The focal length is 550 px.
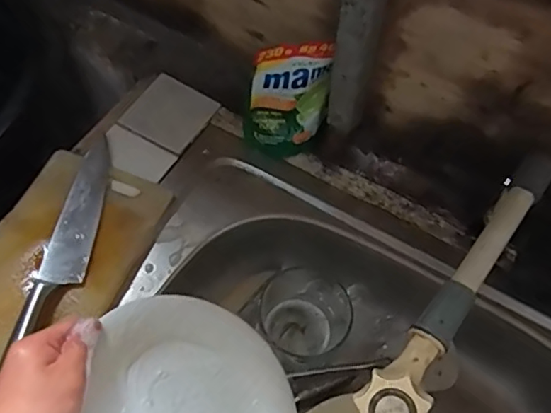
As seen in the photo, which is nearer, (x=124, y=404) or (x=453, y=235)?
(x=124, y=404)

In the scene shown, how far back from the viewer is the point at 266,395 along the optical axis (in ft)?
1.550

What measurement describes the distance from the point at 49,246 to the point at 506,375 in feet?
1.676

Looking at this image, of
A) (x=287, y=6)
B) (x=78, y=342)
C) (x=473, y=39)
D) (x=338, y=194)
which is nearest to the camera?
(x=78, y=342)

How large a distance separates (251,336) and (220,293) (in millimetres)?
171

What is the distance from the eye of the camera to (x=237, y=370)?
18.72 inches

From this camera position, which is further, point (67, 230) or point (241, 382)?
point (67, 230)

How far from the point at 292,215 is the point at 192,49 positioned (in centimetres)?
28.7

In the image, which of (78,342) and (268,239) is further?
(268,239)

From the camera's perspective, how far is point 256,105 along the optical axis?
59.6 centimetres

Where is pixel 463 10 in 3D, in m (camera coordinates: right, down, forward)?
(0.155, -0.162, 0.449)

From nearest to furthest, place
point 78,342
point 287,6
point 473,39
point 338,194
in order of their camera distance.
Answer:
point 78,342
point 473,39
point 287,6
point 338,194

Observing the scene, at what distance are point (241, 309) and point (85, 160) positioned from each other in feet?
0.827

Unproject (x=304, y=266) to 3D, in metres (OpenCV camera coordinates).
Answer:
(0.035, 0.072, 0.655)

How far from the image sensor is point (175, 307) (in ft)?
1.542

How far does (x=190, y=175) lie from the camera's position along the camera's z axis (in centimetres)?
63.3

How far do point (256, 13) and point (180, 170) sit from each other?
198 mm

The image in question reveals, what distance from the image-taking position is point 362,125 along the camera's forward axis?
634mm

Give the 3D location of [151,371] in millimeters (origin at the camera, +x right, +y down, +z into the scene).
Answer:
(-101, 134, 443)

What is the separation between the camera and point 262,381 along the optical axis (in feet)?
1.566

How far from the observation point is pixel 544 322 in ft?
1.866

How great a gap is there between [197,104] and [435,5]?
0.325 m

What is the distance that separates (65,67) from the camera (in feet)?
2.472
